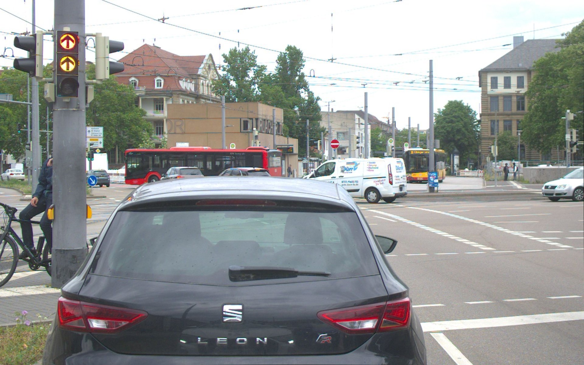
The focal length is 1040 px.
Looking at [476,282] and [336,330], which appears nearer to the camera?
[336,330]

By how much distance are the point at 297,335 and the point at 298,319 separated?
0.08 meters

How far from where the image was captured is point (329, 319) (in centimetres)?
421

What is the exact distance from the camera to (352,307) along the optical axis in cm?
429

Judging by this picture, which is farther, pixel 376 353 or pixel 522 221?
pixel 522 221

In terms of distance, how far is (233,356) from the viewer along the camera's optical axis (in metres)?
4.18

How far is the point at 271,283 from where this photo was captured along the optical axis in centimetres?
431

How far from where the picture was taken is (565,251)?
2039cm

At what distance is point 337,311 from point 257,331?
13.4 inches

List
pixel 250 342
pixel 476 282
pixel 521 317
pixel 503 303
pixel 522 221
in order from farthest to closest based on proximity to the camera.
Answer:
pixel 522 221 → pixel 476 282 → pixel 503 303 → pixel 521 317 → pixel 250 342

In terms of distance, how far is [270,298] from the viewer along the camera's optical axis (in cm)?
426

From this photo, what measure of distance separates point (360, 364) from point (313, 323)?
0.94 feet

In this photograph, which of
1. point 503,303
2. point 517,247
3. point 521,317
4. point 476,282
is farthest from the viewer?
point 517,247

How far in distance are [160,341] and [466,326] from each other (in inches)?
256

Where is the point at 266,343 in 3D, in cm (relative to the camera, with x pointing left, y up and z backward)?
(9, -65, -416)

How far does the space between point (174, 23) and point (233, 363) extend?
2460 cm

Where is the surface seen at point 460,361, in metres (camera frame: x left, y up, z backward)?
(-1.35, -1.44, -8.28)

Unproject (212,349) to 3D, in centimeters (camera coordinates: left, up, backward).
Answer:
(31, -68, -419)

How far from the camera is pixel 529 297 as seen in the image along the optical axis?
12.8 metres

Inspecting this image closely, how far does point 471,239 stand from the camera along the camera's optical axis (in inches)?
902

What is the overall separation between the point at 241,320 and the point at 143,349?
42 centimetres

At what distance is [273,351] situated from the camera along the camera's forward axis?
4.18 m

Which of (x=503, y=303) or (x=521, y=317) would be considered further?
(x=503, y=303)
